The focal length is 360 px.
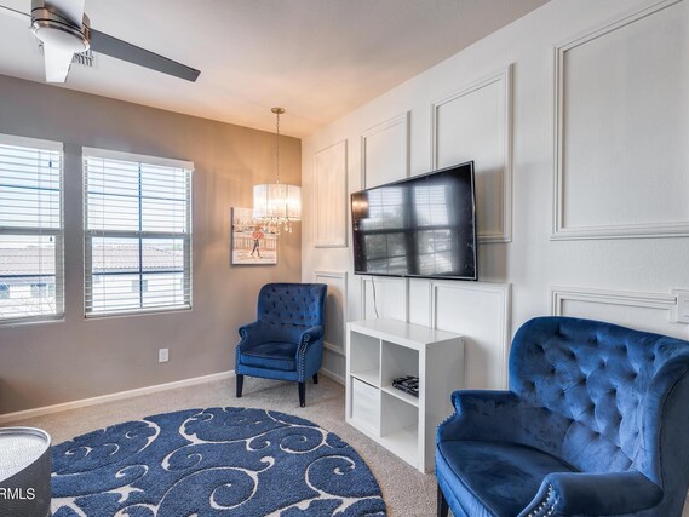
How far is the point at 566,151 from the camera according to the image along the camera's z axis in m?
1.94

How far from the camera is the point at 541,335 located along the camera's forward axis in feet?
6.00

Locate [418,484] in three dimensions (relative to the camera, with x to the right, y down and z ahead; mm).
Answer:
(417, 1284, 2052)

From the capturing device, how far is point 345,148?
11.6 ft

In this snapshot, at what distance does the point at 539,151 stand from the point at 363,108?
5.78ft

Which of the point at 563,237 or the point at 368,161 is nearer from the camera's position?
the point at 563,237

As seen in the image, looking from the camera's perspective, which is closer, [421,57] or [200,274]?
[421,57]

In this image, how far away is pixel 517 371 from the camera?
1.83m

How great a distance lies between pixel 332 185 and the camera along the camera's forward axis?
3.74 metres

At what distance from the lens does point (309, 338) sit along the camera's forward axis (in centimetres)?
309

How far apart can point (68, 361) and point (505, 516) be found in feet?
11.0

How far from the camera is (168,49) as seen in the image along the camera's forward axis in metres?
2.40

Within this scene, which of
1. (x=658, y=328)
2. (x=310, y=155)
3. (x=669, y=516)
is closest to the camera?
(x=669, y=516)

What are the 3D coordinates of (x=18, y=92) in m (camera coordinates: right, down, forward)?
(-2.55, -1.30, 2.77)

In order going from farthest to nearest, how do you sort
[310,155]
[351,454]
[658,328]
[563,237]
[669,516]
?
[310,155] > [351,454] > [563,237] > [658,328] > [669,516]

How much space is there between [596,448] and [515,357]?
47cm

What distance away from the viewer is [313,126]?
12.7 ft

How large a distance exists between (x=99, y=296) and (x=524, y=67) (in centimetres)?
366

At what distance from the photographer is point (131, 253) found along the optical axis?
10.8ft

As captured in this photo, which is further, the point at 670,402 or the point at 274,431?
the point at 274,431

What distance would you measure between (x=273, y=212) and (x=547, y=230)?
2.21 m

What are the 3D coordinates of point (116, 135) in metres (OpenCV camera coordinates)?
(-2.03, -1.10, 3.17)

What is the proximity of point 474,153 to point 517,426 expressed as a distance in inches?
65.1
